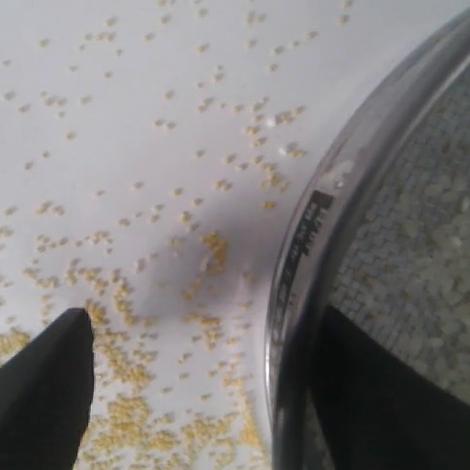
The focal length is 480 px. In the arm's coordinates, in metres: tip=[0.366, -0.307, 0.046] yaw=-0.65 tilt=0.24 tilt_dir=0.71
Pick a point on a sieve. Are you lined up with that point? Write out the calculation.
Sieve: at (396, 242)
Where the gripper would land: (197, 321)
Offset right in the image ≈ 0.052 m
Offset up in the image ≈ 0.023 m
Image right, in the arm's axes = (cos(yaw), sin(yaw)) = (cos(-0.65), sin(-0.65)) = (0.796, -0.605)
Image up, in the arm's axes = (-sin(yaw), cos(yaw)) = (0.605, 0.796)
Move = offset right · image right + offset up · image up = 0.052 · (0.796, -0.605) + 0.023 · (0.605, 0.796) = (0.055, -0.013) m
New position = tip + move = (0.366, -0.307) + (0.055, -0.013) = (0.421, -0.320) m
Distance to move = √(0.055² + (-0.013)²) = 0.057 m
Lined up (within 0.02 m)? 0.057 ≥ 0.02, so no
